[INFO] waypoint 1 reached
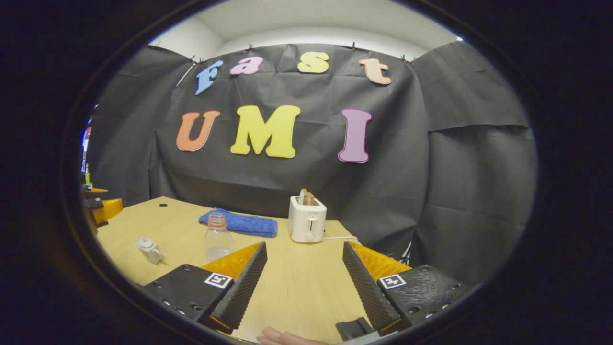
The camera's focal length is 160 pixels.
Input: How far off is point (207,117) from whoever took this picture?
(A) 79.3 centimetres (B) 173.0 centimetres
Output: (A)
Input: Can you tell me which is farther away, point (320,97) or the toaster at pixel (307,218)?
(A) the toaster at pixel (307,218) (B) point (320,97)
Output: (B)
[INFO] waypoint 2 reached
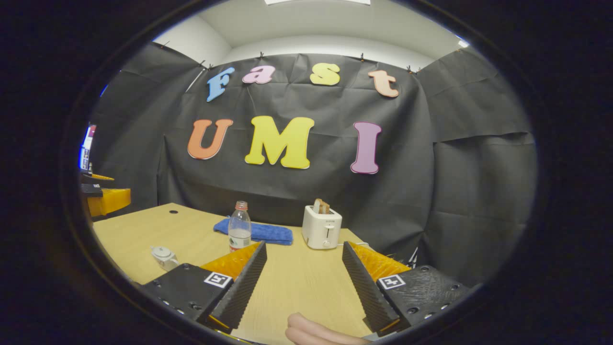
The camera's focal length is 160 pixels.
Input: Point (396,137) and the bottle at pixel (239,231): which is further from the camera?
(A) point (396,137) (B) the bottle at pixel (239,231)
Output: (A)
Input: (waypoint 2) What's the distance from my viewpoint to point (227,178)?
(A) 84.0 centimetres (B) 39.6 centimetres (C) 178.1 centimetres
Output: (A)
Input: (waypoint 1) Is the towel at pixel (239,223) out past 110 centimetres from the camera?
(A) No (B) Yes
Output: (A)
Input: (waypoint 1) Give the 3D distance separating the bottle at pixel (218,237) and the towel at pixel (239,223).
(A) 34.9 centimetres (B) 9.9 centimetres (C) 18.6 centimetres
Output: (A)
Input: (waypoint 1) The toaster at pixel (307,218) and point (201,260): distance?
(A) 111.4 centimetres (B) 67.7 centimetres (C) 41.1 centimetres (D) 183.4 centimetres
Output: (C)
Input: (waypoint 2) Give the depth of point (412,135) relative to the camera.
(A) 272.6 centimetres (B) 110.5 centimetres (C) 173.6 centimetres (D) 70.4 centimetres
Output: (D)
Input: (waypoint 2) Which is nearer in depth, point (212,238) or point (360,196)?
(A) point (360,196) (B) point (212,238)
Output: (B)
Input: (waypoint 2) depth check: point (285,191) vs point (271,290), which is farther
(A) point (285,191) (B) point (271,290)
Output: (A)
